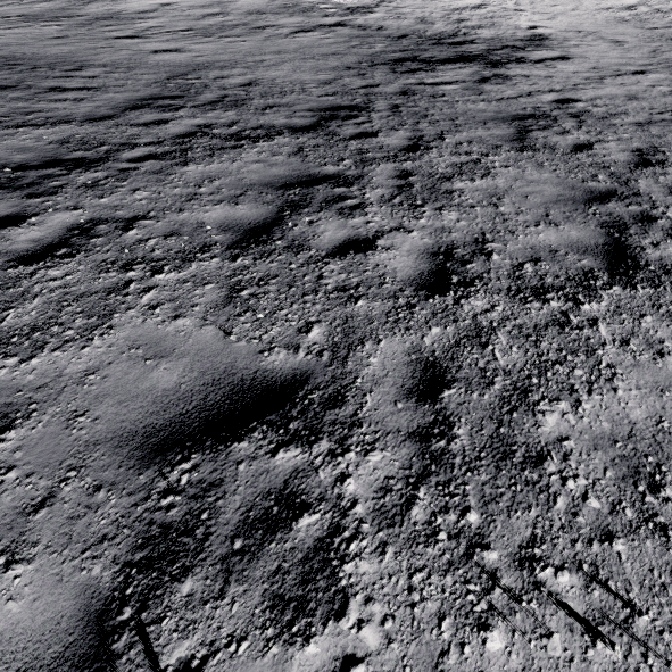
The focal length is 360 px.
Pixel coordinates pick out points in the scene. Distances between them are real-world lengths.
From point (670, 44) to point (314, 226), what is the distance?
906 inches

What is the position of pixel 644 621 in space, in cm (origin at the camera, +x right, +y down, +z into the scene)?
(149, 138, 172)

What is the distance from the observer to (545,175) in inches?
230

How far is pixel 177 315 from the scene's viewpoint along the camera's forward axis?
10.5ft

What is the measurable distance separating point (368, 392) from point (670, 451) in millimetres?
2014

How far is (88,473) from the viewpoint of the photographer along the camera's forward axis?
218 cm

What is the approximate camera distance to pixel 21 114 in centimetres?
745

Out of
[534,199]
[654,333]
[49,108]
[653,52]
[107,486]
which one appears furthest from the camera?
[653,52]

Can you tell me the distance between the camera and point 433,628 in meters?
1.68

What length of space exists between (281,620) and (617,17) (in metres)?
34.7

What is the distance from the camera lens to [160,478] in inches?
85.3

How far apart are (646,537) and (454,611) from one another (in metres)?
1.20

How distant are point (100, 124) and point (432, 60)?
1092cm

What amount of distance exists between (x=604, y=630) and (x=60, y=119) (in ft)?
33.9

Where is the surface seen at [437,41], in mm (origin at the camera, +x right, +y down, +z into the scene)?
(4157, -12080, 15096)

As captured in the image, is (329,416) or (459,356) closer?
(329,416)

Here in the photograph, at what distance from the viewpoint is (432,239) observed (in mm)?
4281

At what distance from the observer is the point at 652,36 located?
18462 millimetres

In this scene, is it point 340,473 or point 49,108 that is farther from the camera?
point 49,108

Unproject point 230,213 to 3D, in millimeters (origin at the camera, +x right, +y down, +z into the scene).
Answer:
(-1330, -1545, 4625)

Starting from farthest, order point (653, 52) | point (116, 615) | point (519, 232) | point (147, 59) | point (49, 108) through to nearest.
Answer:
point (653, 52), point (147, 59), point (49, 108), point (519, 232), point (116, 615)

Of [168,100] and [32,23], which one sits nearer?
[168,100]

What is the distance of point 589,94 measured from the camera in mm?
9921
